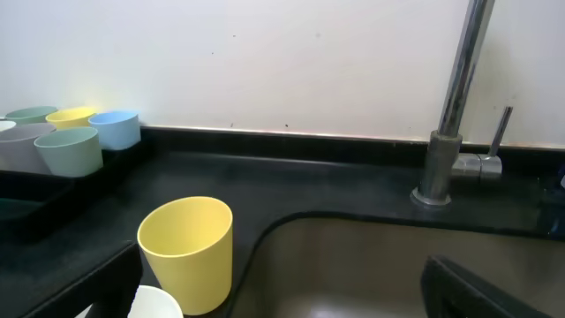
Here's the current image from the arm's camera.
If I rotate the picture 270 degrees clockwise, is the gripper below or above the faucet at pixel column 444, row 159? Below
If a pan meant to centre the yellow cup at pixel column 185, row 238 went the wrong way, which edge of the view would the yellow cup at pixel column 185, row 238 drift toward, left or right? Left
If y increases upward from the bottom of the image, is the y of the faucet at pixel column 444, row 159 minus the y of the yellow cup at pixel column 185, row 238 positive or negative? Positive
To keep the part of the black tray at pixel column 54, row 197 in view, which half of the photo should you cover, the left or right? Right
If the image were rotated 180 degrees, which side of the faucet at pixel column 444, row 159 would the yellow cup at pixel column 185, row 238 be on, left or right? Right
